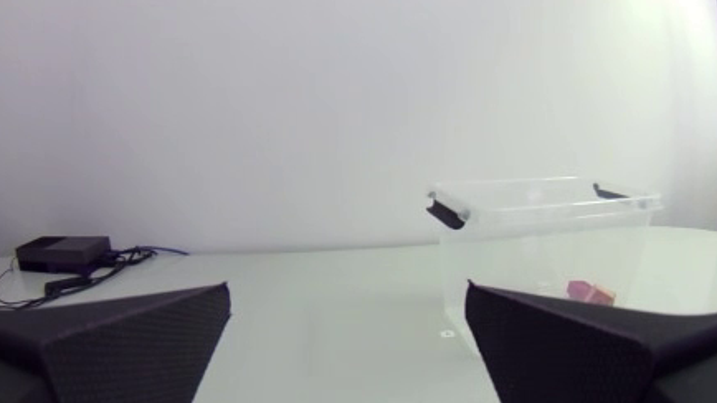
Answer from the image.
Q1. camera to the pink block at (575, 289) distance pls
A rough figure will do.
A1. 364 mm

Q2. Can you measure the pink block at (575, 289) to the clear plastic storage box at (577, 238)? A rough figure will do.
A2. 67 mm

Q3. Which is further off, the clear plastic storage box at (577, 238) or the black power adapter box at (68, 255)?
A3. The black power adapter box

